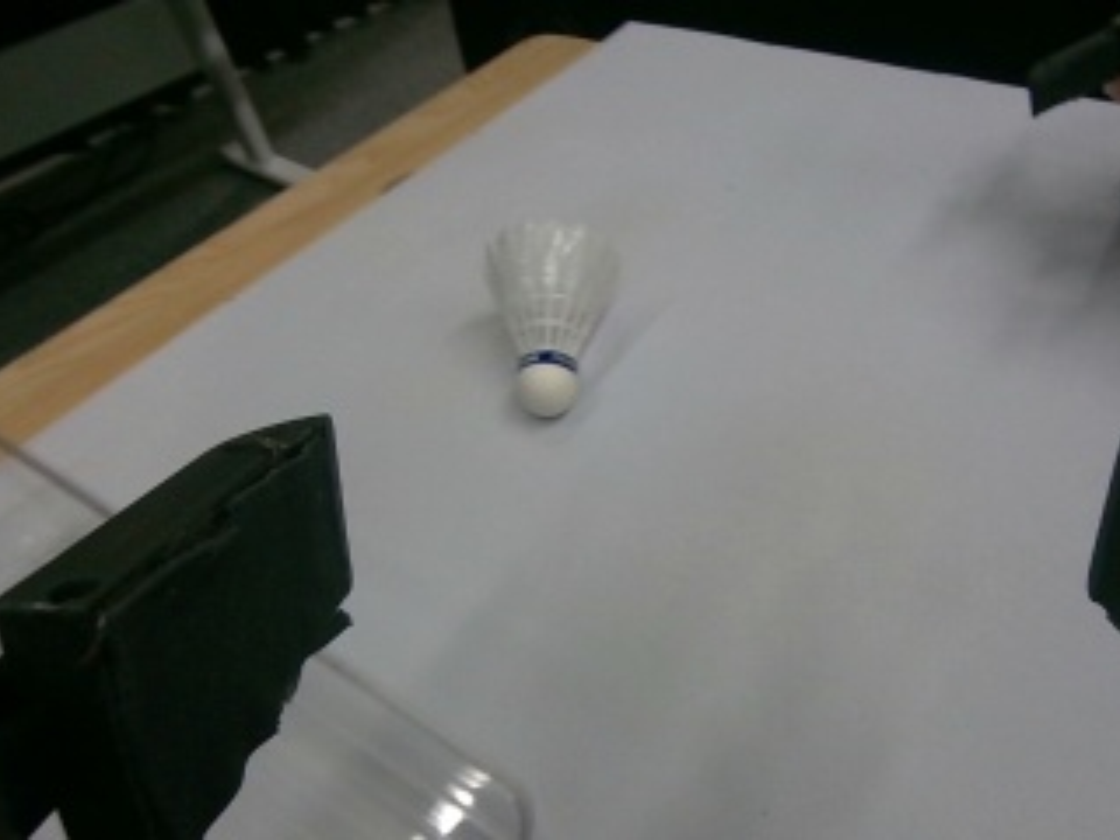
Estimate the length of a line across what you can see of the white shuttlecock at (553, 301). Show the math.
True span ≈ 8.5 cm
Endpoints: (553, 222), (553, 414)
Apparent span = 414 − 222 = 192 px
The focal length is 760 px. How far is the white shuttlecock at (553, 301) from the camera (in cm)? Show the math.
Distance = focal length × true span ÷ apparent span = 760 × 8.5 ÷ 192 = 33.6 cm
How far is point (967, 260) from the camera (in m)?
0.388
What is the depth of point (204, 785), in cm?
6.5
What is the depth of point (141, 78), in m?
1.390
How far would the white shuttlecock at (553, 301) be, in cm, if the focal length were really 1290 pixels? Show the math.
Distance = focal length × true span ÷ apparent span = 1290 × 8.5 ÷ 192 = 57.1 cm
